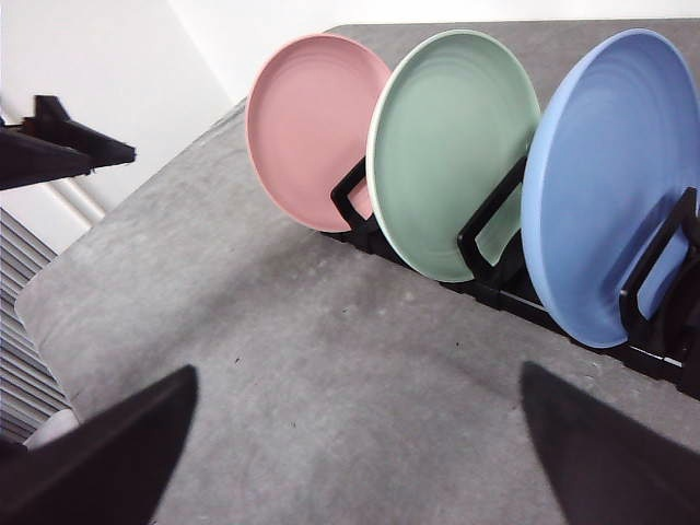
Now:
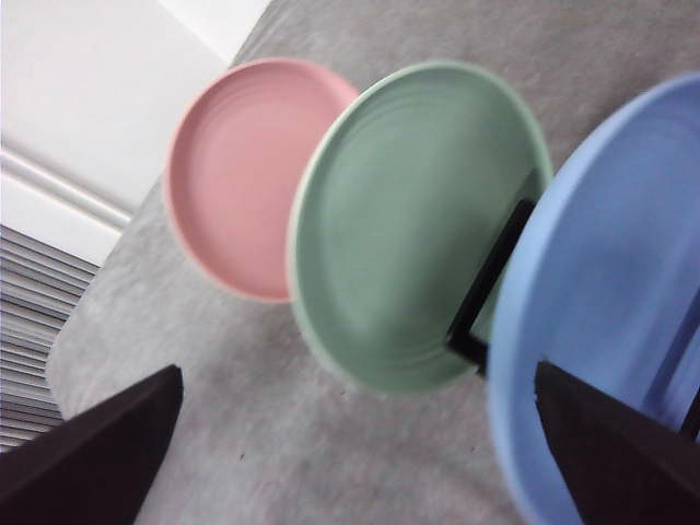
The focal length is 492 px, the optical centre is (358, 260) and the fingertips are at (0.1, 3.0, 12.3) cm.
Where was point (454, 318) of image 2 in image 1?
[467, 223]
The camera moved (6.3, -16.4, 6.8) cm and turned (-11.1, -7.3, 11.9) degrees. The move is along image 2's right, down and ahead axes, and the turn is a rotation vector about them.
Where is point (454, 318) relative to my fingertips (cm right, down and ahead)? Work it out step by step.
Match in image 1: (467, 223)
Lens distortion: small
Corrected for the turn = (467, 223) rotated by (11.1, 7.3, -11.9) degrees = (519, 91)
Parallax in y = 91 - 318 = -227 px
Pixels from centre = 91 - 260 = -169 px
Depth = (focal length * move down - pixels from centre * move ahead) / parallax = (492 * (-16.4) - (-169) * 6.8) / (-227) = (-8068.8 - (-1149.2)) / (-227) = -6919.6 / (-227) = 30.5 cm
Right of the camera = (x - centre x) * depth / focal length = (454 - 358) * 30.5 / 492 = 6.0 cm
Down from the camera = (y - centre y) * depth / focal length = (318 - 260) * 30.5 / 492 = 3.6 cm
Offset = (right, down, depth) - fingertips = (6.0, 3.6, 30.5) - (0.1, 3.0, 12.3) = (5.9, 0.6, 18.2) cm
Is that point where the fingertips would close? no
